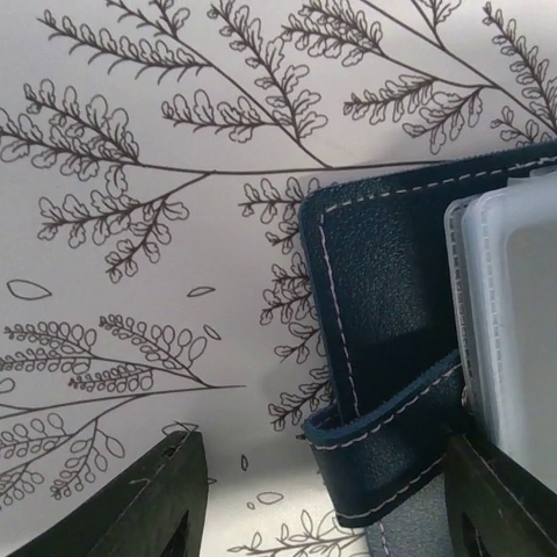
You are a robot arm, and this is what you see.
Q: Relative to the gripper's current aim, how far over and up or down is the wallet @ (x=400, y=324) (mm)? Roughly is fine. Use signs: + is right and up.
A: (13, 23)
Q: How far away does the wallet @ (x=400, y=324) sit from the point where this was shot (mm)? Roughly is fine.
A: 95
